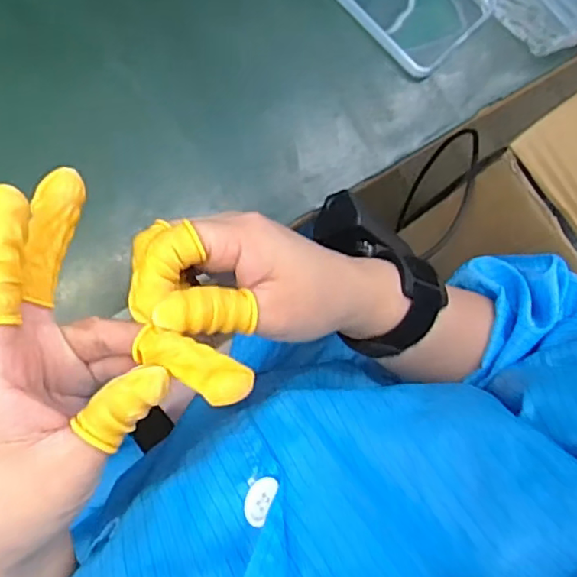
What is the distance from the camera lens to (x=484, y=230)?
18.15 inches

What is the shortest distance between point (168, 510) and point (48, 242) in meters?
0.13

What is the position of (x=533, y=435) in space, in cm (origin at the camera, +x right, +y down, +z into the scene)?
(9.3, 5.5, 21.6)

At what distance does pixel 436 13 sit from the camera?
36.9cm

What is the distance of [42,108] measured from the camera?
1.156 feet

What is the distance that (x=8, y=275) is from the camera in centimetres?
21.2

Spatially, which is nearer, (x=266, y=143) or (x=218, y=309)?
(x=218, y=309)

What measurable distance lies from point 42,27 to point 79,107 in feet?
0.17

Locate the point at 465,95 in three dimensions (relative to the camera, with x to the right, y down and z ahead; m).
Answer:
(0.118, -0.129, 0.369)

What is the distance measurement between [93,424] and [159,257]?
68mm

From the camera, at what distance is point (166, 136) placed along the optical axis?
0.36 m

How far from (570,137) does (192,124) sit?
1.634 feet

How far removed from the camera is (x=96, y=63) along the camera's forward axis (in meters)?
0.35

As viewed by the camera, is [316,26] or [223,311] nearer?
[223,311]

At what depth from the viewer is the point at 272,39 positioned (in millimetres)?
357

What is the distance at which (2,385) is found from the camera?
0.21 metres

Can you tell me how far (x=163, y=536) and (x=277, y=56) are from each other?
0.900 ft

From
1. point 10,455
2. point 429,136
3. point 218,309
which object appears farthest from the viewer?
point 429,136

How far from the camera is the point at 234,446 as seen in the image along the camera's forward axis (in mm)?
284

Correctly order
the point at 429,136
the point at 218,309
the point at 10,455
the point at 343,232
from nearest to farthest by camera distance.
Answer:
the point at 10,455 < the point at 218,309 < the point at 343,232 < the point at 429,136

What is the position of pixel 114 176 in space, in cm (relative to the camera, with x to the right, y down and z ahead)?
(-10.5, -6.9, 35.5)

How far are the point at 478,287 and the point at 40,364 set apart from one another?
0.25 m

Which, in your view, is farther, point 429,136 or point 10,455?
point 429,136
